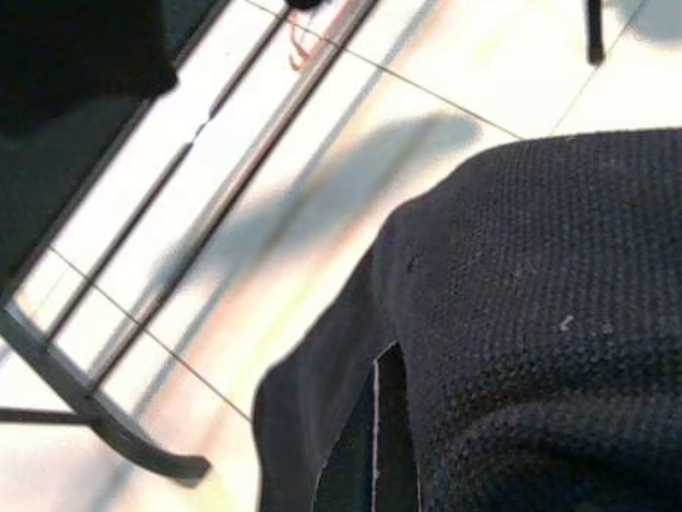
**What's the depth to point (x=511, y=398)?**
0.06 metres

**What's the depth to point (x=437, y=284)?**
0.08 metres

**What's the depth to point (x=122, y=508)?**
0.88 metres

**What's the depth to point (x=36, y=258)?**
1.05 metres

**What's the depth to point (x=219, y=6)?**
1.10 metres

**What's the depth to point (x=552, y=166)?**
0.07 metres

